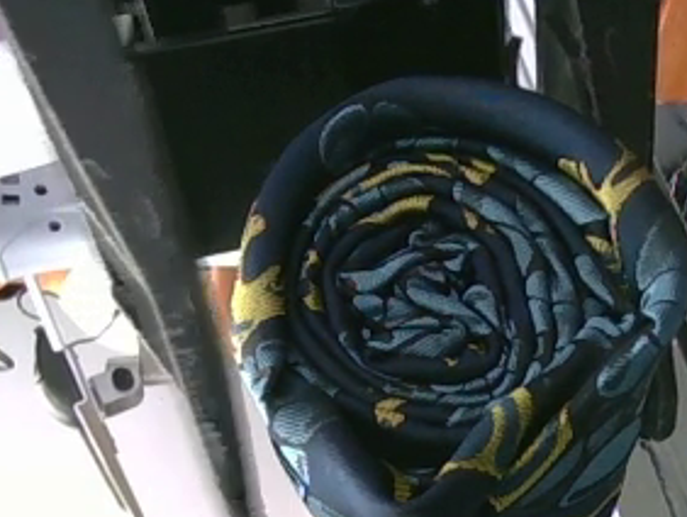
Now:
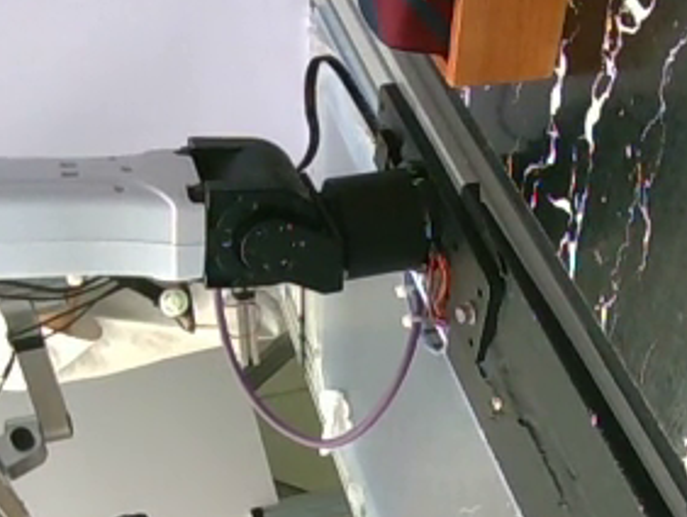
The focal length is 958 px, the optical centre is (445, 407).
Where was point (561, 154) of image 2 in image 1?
out of view
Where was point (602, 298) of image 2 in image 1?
out of view
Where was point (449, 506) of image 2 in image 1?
hidden
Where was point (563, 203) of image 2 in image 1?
out of view
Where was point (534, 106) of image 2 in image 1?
out of view
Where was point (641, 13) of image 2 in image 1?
out of view
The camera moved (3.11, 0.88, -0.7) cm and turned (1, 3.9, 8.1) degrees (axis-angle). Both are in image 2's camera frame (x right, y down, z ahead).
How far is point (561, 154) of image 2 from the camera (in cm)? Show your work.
Match in image 1: out of view, so can't triangulate
Depth by eye ≈ 43.1 cm
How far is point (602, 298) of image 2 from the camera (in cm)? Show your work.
Match in image 1: out of view, so can't triangulate
Depth by eye ≈ 42.0 cm
